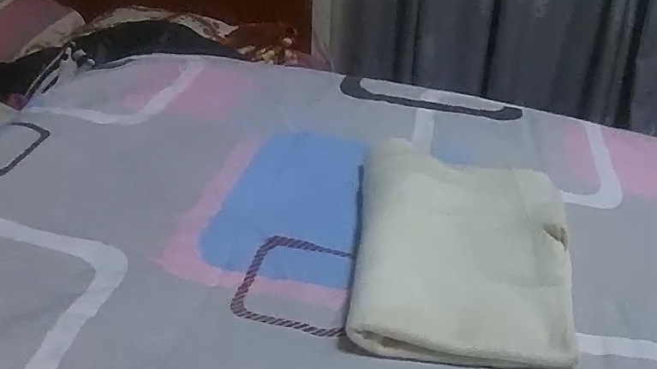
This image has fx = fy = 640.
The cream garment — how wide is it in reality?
I'd put it at 6.9 inches.
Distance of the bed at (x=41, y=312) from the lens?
It's roughly 17.3 inches from the lens.
